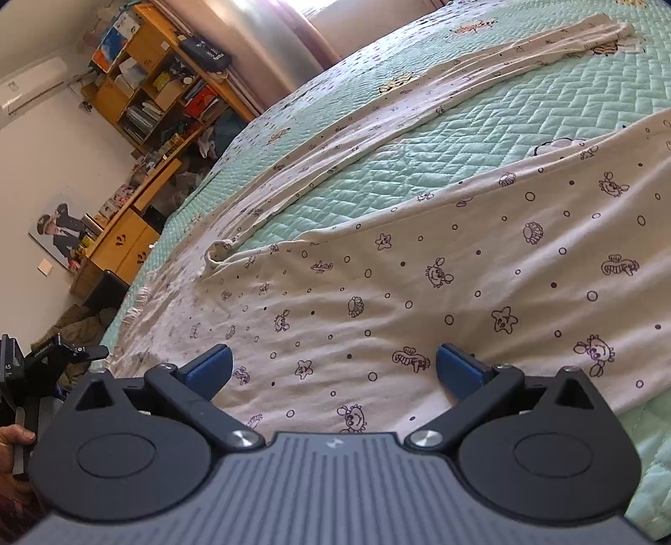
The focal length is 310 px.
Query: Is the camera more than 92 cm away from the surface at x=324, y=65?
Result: Yes
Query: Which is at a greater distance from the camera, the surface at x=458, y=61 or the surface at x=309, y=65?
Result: surface at x=309, y=65
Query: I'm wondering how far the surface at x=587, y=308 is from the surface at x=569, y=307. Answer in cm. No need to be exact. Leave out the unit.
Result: 1
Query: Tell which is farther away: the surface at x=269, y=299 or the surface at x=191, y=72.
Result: surface at x=191, y=72
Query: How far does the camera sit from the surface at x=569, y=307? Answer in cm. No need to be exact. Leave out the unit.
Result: 11
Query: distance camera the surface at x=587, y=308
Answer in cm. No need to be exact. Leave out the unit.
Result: 10
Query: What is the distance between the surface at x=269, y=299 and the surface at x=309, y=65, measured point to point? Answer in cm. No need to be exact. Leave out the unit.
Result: 235
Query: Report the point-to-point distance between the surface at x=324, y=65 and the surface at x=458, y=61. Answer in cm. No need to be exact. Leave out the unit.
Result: 207
